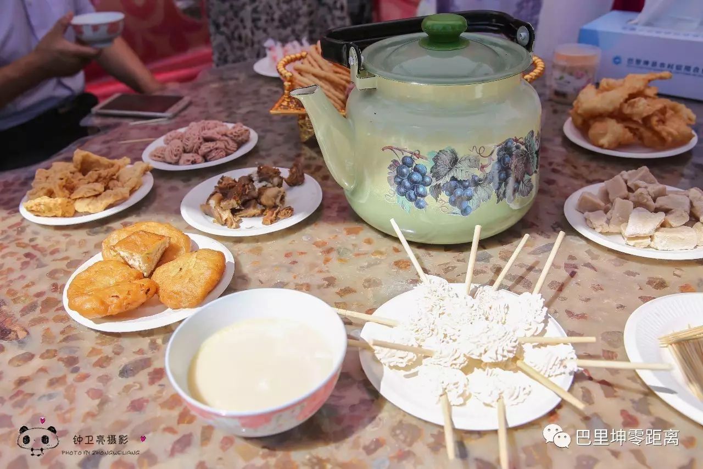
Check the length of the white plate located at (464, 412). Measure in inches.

6.1 in

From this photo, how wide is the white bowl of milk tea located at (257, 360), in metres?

0.139 m

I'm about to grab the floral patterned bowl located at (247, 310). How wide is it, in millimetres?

143 mm

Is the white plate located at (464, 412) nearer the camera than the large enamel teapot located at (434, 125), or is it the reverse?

The white plate

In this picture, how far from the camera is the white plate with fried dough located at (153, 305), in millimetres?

641 mm

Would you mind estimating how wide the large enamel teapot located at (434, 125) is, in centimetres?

22.9 cm

